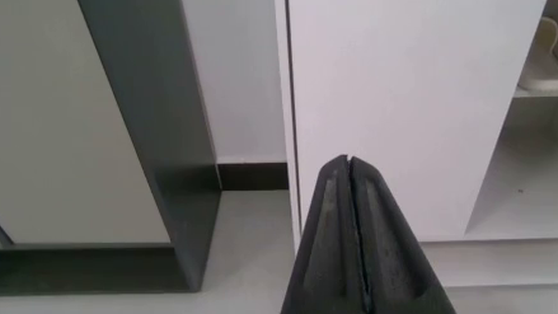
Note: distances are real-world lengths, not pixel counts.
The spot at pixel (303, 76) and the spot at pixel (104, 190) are 34 centimetres apart.
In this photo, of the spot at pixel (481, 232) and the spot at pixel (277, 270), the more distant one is the spot at pixel (277, 270).
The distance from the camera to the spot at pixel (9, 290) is 83 centimetres.
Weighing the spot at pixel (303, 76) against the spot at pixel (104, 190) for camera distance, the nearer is the spot at pixel (303, 76).
